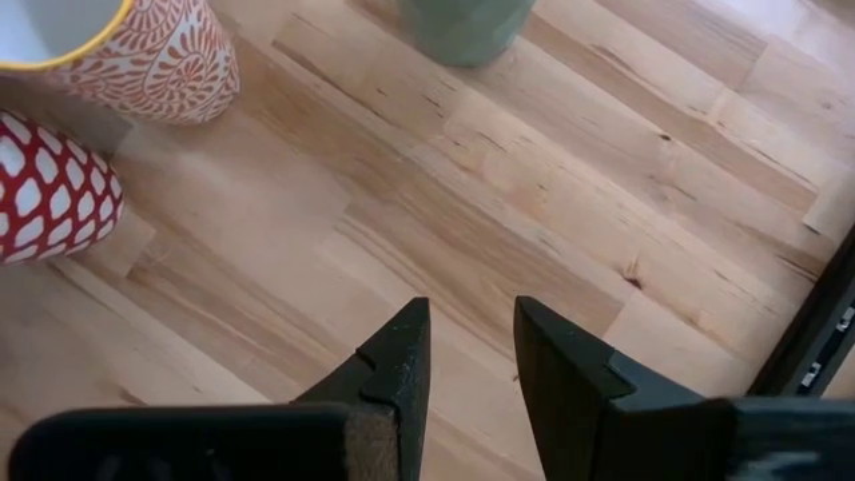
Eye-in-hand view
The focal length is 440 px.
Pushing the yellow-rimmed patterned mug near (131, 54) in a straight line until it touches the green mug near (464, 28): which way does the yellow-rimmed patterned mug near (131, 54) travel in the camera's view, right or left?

right

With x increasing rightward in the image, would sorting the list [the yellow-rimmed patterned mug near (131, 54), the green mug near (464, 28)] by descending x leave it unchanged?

no

